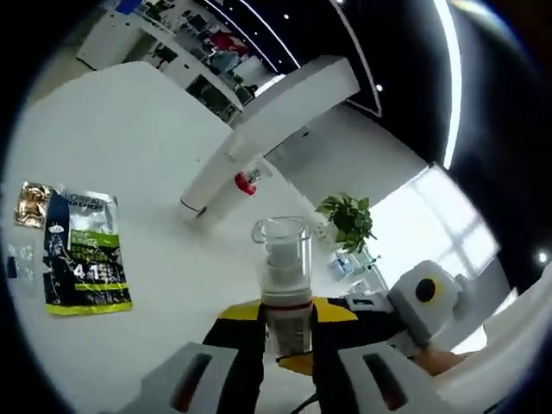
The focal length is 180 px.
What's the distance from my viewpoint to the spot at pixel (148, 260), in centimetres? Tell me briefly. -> In this image, the depth of the spot at pixel (148, 260) is roughly 18.7 cm.
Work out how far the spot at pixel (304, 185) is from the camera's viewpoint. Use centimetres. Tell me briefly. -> The estimated depth of the spot at pixel (304, 185) from the camera is 310.4 cm.
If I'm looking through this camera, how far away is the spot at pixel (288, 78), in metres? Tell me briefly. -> The spot at pixel (288, 78) sits 2.419 m from the camera.
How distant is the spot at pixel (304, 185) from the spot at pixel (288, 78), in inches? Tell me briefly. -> The distance from the spot at pixel (288, 78) to the spot at pixel (304, 185) is 76.7 in.
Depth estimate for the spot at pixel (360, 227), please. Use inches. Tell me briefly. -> The range from the camera to the spot at pixel (360, 227) is 37.9 in.
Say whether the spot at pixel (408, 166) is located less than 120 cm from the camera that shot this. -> no
